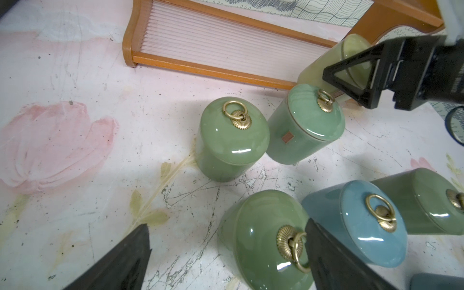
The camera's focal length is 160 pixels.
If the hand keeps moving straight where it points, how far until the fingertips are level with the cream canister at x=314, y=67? Looks like 22.1 cm.
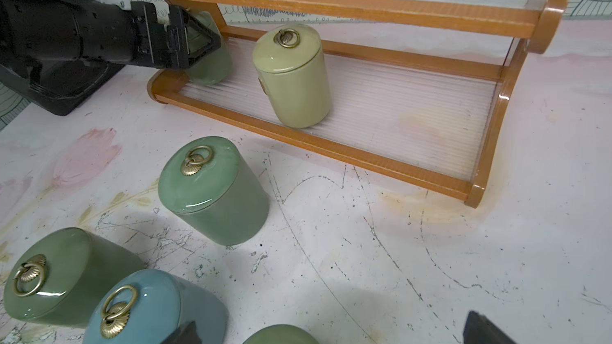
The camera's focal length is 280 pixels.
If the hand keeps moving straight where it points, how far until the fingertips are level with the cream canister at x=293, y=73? Looks like 24.2 cm.
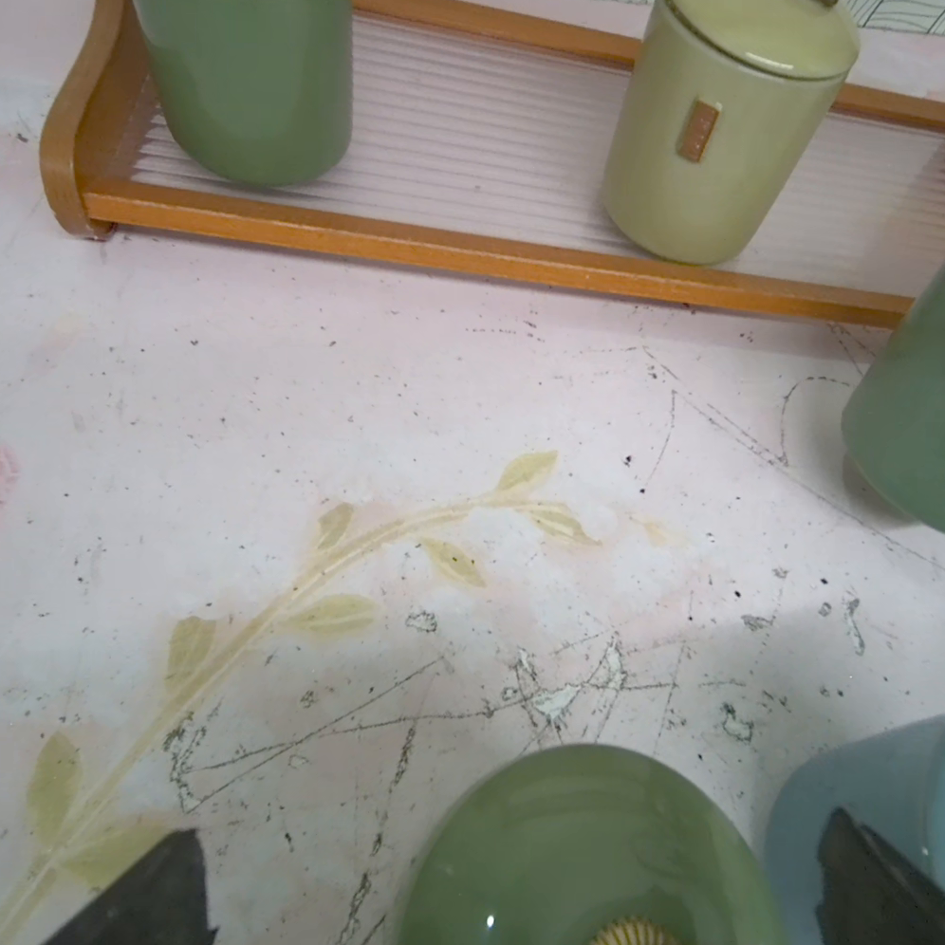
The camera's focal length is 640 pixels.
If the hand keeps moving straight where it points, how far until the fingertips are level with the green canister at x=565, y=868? Looks like 1.1 cm.
